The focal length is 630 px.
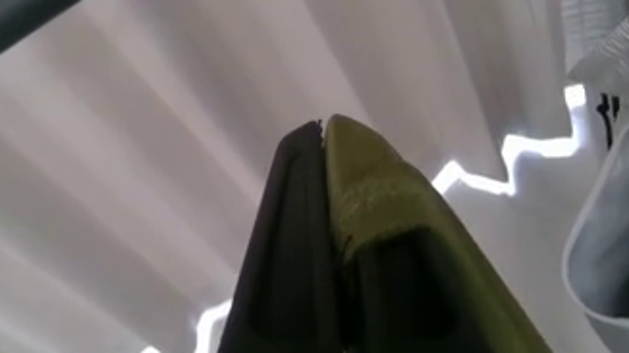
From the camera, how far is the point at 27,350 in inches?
50.46

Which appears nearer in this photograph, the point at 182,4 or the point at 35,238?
the point at 182,4

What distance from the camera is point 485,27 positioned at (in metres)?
1.17

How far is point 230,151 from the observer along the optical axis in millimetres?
1131

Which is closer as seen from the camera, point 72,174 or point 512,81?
point 72,174

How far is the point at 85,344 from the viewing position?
133.7 centimetres

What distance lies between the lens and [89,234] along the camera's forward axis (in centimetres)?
115.6

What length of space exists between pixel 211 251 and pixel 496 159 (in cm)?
64.0

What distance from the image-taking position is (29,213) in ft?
3.46

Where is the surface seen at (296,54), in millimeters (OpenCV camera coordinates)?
(-31, -204, 1044)

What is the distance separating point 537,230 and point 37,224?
37.87 inches

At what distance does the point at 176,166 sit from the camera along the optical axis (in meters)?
1.11

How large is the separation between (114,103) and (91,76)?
0.207 ft

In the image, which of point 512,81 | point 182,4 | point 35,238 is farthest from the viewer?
point 512,81

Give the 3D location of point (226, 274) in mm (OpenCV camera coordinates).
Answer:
(-192, 215, 1374)

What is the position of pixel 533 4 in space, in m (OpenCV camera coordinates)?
(0.397, -0.314, 1.157)

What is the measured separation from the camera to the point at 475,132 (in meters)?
1.34

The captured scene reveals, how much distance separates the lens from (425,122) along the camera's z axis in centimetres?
128.7

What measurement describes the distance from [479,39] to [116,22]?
0.66 meters

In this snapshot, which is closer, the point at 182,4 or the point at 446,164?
the point at 182,4

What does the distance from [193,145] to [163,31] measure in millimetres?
239

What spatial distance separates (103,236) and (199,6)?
1.660 feet

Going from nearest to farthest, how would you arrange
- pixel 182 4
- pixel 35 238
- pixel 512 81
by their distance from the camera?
pixel 182 4 → pixel 35 238 → pixel 512 81
